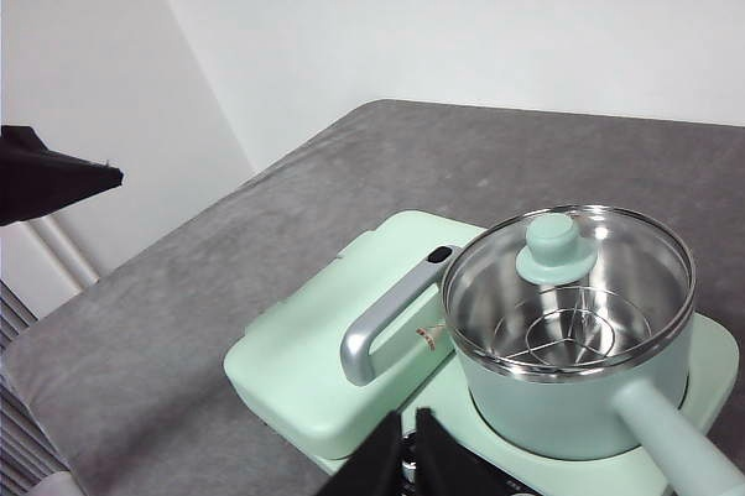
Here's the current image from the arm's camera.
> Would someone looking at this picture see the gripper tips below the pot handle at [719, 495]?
No.
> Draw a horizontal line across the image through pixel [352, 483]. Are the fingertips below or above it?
The fingertips appear above pixel [352, 483] in the image.
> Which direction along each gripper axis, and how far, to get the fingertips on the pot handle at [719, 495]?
The fingertips need to go 143 millimetres to the right, 107 millimetres down and 102 millimetres forward.
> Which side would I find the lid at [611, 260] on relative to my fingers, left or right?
Right, that's it.
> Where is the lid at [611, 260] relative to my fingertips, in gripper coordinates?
The TCP reaches the lid at [611, 260] after a tool-frame translation of 143 millimetres to the right, 46 millimetres down and 267 millimetres forward.
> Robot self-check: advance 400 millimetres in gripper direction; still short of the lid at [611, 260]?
No.
